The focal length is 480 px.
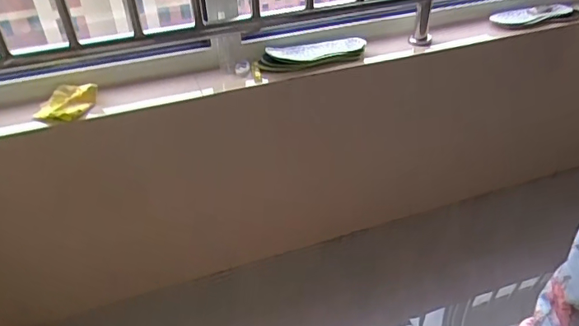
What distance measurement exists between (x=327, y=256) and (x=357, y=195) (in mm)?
339

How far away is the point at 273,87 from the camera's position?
114.5 centimetres

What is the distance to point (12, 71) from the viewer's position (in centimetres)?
103.4

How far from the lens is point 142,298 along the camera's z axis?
1387mm

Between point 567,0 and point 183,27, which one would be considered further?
point 567,0

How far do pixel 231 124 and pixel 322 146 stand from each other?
0.37m

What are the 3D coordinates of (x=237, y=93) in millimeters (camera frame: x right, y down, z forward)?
(-119, -159, 1102)

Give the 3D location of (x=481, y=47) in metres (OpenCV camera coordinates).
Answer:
(0.510, -0.307, 1.279)

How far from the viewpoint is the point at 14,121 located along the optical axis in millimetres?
1037

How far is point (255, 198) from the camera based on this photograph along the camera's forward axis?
164.3 cm

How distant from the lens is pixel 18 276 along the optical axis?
48.62 inches

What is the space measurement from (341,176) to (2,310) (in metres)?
1.06

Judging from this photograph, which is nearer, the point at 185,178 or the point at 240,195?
the point at 185,178

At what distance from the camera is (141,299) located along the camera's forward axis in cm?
139.6

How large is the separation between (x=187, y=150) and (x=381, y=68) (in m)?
0.55

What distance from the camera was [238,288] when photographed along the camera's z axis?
4.846ft

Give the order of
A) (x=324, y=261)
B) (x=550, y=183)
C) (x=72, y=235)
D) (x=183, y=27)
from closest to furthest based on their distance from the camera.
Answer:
(x=183, y=27) → (x=72, y=235) → (x=324, y=261) → (x=550, y=183)

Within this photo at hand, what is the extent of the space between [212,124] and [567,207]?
135.0 centimetres

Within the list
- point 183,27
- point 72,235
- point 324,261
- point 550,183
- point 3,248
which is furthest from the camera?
point 550,183

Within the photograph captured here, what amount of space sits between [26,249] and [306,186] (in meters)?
0.86

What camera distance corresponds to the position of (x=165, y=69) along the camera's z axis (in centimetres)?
111.9

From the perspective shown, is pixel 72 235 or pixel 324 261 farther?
pixel 324 261

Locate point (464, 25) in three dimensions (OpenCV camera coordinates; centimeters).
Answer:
(47.4, -37.4, 130.7)
